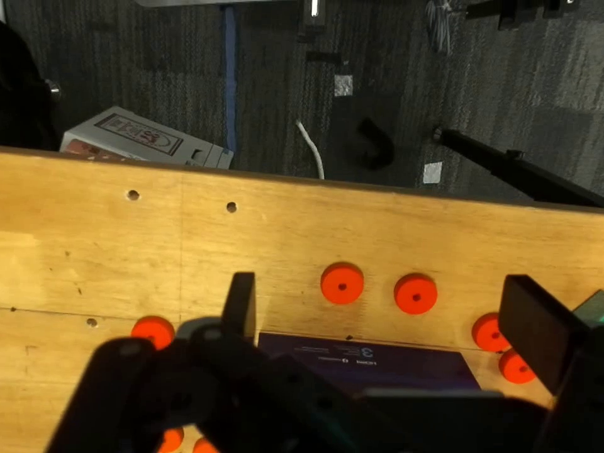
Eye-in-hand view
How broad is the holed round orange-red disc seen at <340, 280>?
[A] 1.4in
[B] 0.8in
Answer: [A]
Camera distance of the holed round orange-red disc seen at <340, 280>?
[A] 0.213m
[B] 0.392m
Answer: [B]
